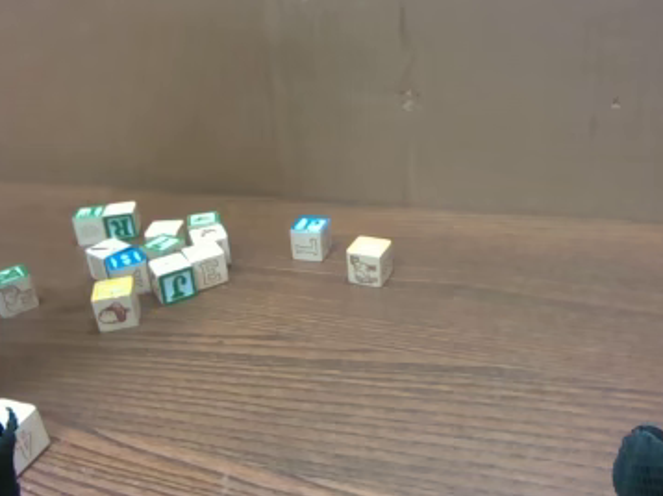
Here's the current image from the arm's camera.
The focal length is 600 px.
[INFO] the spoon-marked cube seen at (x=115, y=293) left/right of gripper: left
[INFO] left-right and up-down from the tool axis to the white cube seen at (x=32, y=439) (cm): 17.5 to the left, 18.2 down
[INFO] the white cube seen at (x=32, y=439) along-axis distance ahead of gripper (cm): 19.4
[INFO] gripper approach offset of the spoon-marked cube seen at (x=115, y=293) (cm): 33.0
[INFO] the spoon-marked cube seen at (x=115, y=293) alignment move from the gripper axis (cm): 16.8 to the left, 16.2 down
